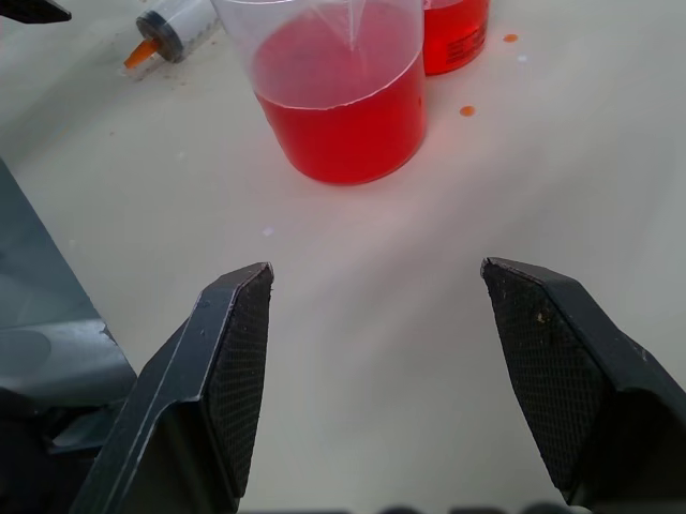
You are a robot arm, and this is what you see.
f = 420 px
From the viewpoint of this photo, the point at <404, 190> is 211 mm away.
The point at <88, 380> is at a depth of 396 mm.
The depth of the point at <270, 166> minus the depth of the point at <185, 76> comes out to -59 mm.
